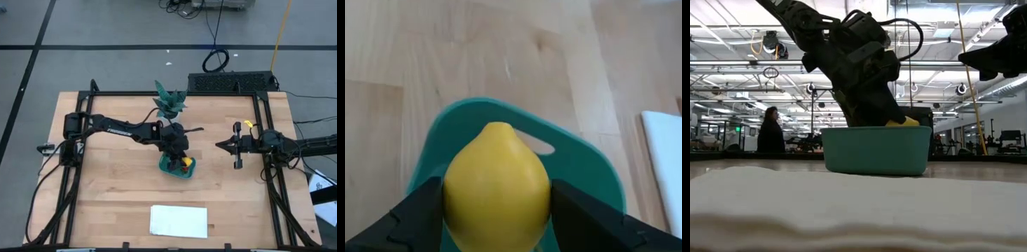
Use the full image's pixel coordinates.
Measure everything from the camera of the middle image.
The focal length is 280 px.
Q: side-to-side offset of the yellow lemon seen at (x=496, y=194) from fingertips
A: Approximately 0.4 centimeters left.
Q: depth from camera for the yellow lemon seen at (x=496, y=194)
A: It's roughly 9.2 centimeters from the lens.
